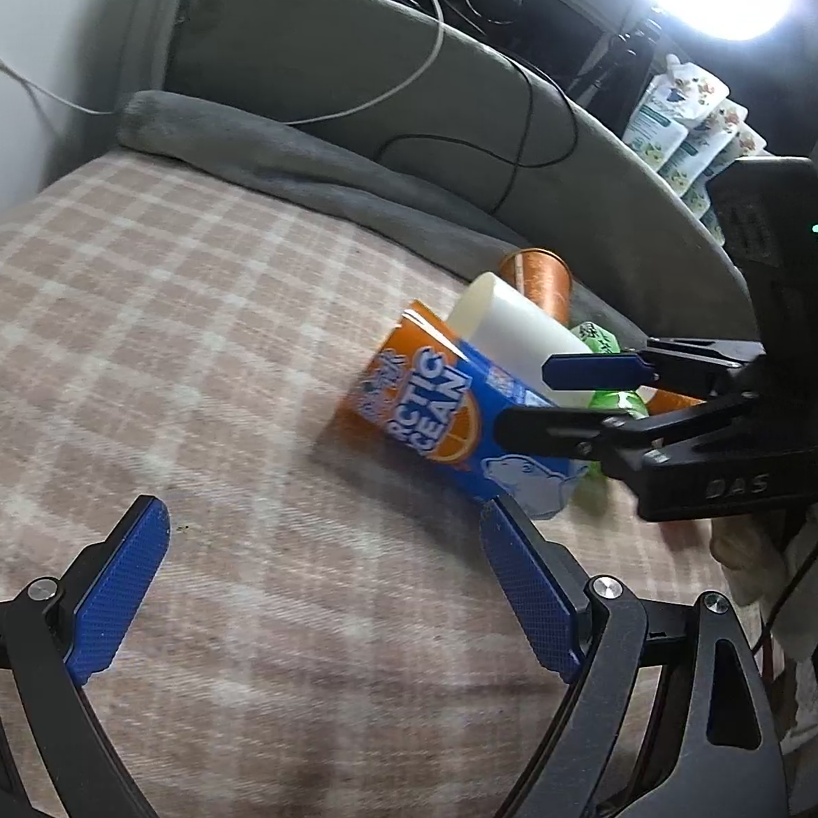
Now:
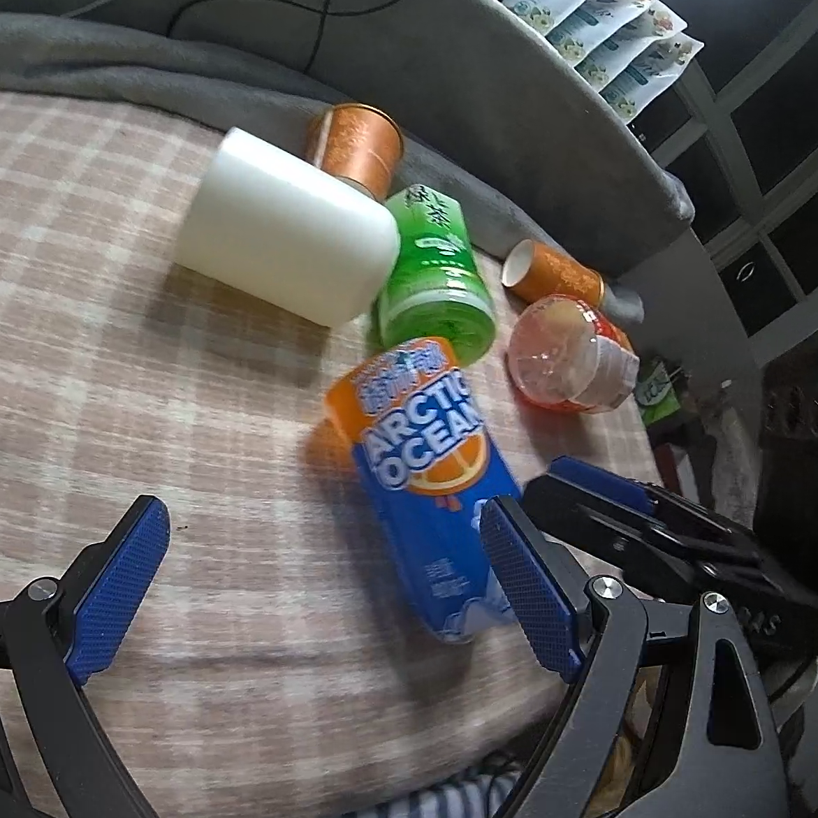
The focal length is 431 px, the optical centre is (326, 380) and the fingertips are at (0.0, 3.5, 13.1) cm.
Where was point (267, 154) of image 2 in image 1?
[514, 295]
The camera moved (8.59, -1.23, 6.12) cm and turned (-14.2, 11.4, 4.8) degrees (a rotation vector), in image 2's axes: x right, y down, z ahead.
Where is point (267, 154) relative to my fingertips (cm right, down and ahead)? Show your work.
Match in image 1: (514, 295)
Lens distortion: too large to triangulate
Depth by eye ≈ 16.9 cm
Right of the camera ≈ -2.6 cm
Down from the camera ≈ -9.9 cm
From the fingertips = (right, down, depth) − fingertips = (-2.6, -9.9, 16.9) − (0.0, 3.5, 13.1) = (-2.6, -13.4, 3.8) cm
Between the fingers? no
